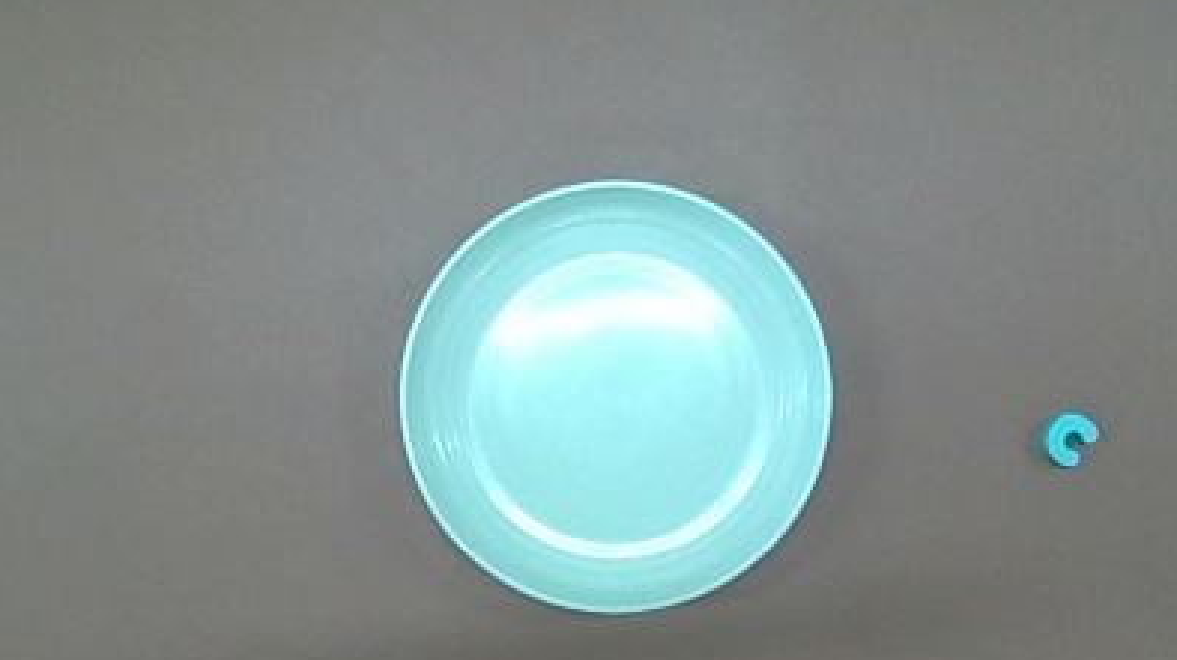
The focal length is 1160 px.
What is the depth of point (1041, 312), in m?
0.548
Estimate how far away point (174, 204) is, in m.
0.551
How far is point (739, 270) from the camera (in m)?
0.540
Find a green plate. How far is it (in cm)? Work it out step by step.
Location: (613, 392)
Opposite edges: (463, 550), (767, 246)
Span in pixels = sqrt((767 - 463)^2 + (550 - 246)^2) = 430 px
Real span ≈ 19.8 cm
Distance from the camera = focal length * real span / span in pixels = 1160 * 19.8 / 430 = 53.4 cm
